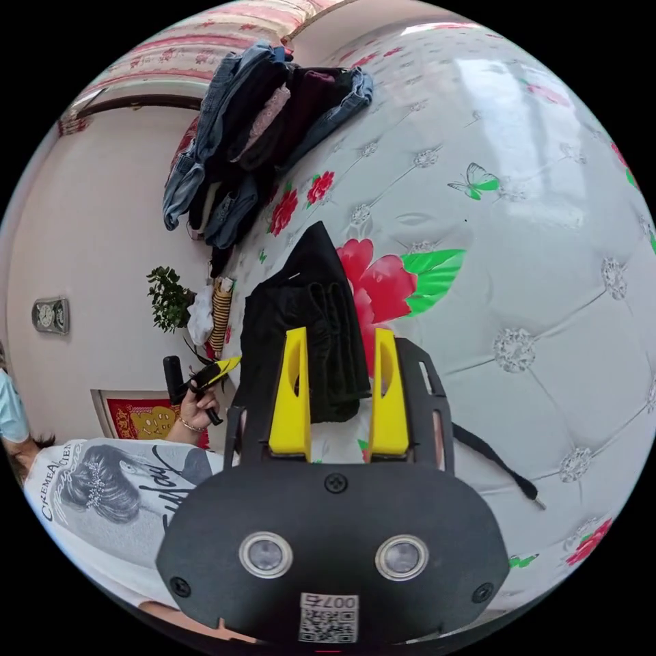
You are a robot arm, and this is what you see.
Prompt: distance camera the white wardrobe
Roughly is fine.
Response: I'd need a view that shows the white wardrobe, and this one doesn't.

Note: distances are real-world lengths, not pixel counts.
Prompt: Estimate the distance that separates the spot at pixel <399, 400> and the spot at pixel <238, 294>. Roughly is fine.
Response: 26 inches

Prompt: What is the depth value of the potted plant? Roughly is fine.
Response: 32 inches

